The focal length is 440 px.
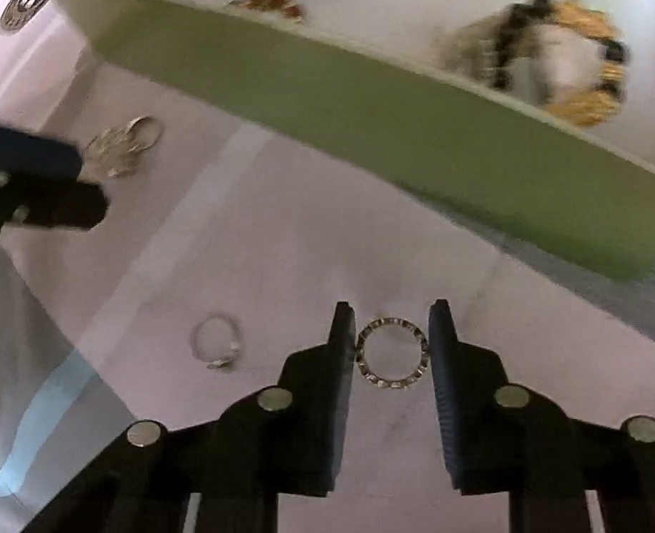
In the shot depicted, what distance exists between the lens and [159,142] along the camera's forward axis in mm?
177

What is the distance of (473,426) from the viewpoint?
77 mm

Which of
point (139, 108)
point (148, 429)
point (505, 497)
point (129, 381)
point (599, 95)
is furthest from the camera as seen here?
point (139, 108)

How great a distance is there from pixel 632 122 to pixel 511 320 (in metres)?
0.10

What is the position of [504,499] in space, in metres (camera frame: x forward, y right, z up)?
(0.123, 0.055, -0.080)

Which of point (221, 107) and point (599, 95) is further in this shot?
point (221, 107)

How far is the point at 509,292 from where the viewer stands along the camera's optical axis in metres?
0.14

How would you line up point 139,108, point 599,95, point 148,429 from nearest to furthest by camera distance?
1. point 148,429
2. point 599,95
3. point 139,108

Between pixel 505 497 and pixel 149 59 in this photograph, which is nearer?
pixel 505 497

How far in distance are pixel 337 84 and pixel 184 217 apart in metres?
0.09

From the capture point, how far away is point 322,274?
152mm

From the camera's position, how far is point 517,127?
0.274 ft

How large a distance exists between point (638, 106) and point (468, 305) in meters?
0.11

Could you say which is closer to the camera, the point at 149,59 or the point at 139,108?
the point at 149,59

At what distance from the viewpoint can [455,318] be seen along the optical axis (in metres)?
0.14

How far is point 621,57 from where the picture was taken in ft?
0.33

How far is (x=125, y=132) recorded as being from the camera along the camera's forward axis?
0.18m

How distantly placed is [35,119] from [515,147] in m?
0.24

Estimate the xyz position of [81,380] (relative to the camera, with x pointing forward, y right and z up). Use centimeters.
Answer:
(15.9, -10.3, -5.0)

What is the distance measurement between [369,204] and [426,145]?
44 millimetres

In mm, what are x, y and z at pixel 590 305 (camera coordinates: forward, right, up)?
(132, 89, -16)

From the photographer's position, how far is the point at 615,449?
0.212 feet
